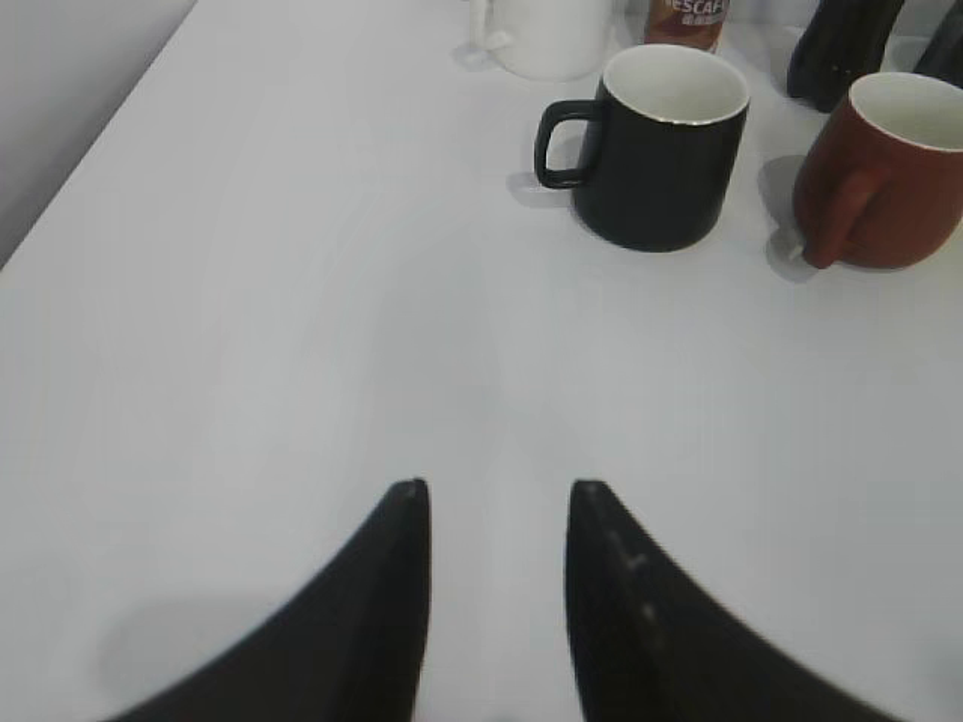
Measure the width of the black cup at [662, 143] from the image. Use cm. Approximately 10.6 cm.
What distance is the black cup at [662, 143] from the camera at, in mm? Estimated at 372 mm.
